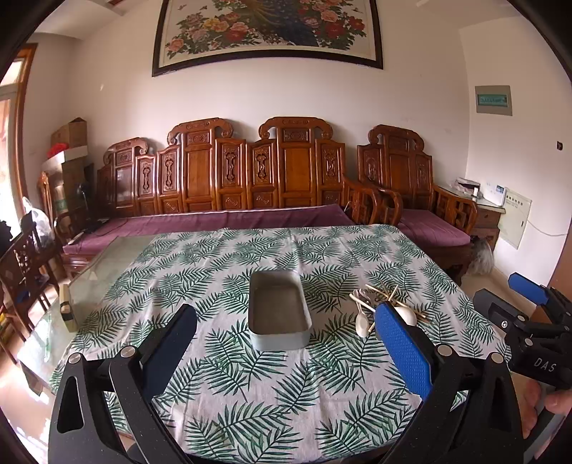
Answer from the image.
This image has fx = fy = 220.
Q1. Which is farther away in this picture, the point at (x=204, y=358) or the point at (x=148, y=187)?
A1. point at (x=148, y=187)

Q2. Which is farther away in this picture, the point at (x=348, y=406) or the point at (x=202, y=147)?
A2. point at (x=202, y=147)

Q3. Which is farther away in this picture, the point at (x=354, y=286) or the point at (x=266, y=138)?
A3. point at (x=266, y=138)

